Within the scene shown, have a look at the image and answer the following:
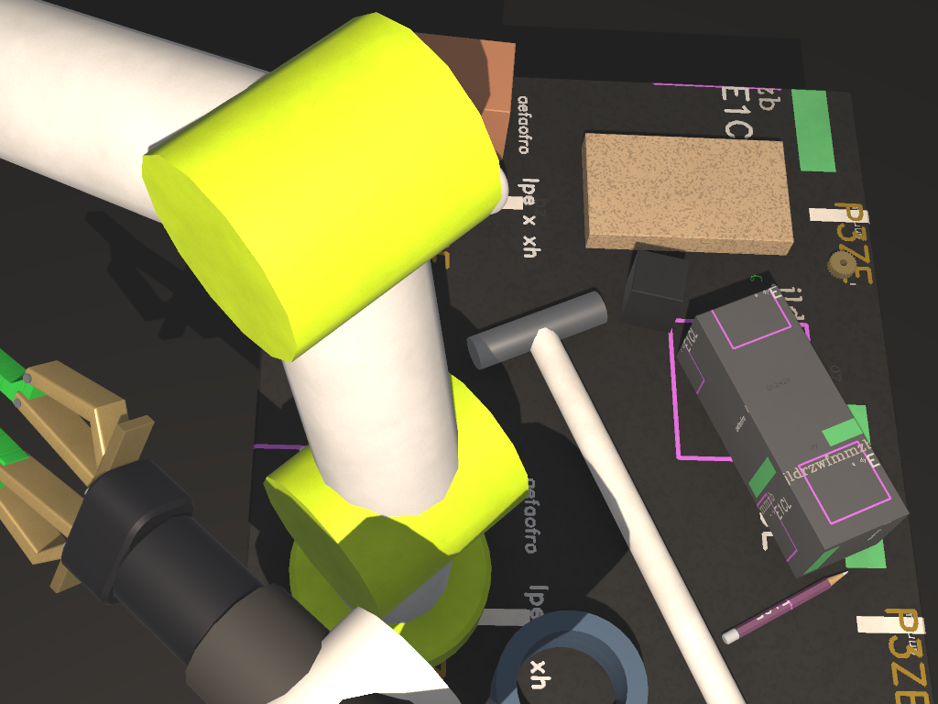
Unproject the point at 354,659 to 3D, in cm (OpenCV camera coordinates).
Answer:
(-4.9, 13.1, 60.9)

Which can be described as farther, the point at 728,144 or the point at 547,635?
the point at 728,144

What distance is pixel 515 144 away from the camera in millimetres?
1216

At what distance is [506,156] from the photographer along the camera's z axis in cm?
121.0

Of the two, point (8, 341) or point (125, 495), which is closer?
point (125, 495)

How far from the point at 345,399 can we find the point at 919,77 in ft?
5.68

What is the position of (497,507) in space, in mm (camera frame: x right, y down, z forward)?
(17, 93, 853)

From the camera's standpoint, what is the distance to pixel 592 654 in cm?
102.6

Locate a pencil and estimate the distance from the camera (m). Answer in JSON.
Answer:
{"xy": [780, 609], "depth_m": 1.050}

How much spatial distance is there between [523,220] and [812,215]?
245 millimetres

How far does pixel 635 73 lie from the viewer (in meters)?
2.17

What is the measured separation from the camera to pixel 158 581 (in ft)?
2.10

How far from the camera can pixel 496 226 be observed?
46.46 inches

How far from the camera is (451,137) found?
2.006ft

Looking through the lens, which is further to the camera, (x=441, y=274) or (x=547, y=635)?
(x=441, y=274)

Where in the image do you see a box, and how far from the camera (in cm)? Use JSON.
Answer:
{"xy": [685, 194], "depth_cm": 117.8}

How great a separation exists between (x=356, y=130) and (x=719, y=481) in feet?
1.93

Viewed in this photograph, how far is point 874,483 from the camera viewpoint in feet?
3.37

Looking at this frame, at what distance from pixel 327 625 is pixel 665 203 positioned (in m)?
0.44
